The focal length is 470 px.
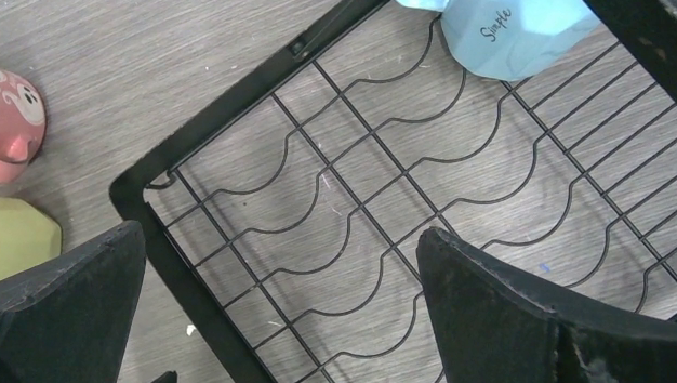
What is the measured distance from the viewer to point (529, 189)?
342 mm

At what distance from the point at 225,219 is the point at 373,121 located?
134mm

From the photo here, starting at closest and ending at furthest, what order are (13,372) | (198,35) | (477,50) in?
(13,372)
(477,50)
(198,35)

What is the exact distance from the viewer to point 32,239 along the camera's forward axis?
311 mm

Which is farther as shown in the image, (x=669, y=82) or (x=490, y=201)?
(x=490, y=201)

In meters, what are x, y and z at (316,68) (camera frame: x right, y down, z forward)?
(-0.017, -0.092, 0.348)

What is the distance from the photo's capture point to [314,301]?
1.144 ft

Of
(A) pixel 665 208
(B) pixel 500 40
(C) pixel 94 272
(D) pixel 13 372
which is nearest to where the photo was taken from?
(D) pixel 13 372

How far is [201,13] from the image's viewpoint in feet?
1.17

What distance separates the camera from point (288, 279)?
1.147 ft

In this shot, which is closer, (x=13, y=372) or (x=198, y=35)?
(x=13, y=372)

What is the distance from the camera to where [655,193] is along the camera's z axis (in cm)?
32.7

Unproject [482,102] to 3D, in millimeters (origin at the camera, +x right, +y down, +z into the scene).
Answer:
(102, -64, 345)

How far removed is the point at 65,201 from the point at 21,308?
327 millimetres

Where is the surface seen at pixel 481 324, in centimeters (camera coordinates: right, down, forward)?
(3.1, 2.9, 10.7)

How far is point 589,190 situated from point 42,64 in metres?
0.43

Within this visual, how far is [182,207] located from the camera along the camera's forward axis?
0.35 metres

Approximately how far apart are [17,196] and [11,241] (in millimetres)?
91

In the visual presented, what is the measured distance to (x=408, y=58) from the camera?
34.7 cm

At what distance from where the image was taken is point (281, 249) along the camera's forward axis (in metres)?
0.35

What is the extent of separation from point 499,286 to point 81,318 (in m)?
0.09

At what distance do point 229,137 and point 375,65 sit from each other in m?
0.12

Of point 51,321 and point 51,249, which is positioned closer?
point 51,321
